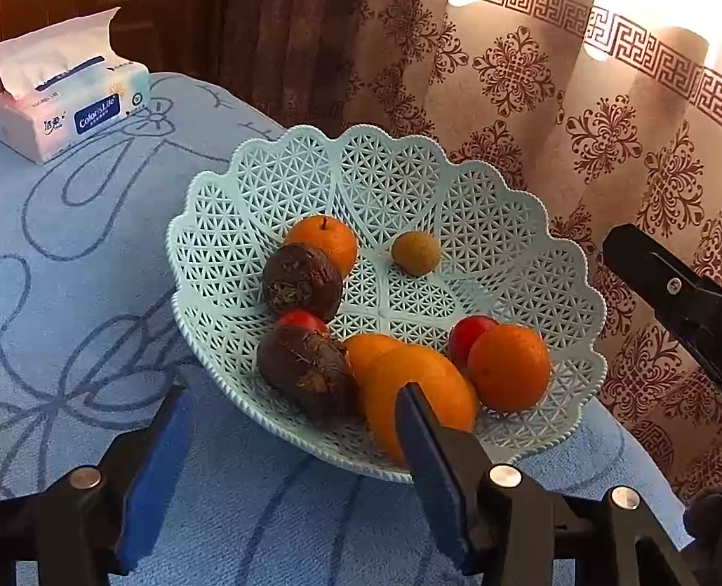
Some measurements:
(1) From the spot at pixel (302, 35), how far is the spot at pixel (252, 200)? (in metres)
Solution: 0.719
(2) Identify whichever of the spot at pixel (248, 162) and the spot at pixel (624, 148) lies farther from the camera.
Solution: spot at pixel (624, 148)
(3) the spot at pixel (302, 35) further from lens than the spot at pixel (558, 202)
True or false?
Solution: true
(4) The spot at pixel (233, 480) and the spot at pixel (447, 512): which of them is farther from the lens?
Solution: spot at pixel (233, 480)
(5) Distance of the spot at pixel (252, 200) from the lens? (in metres)
Solution: 0.231
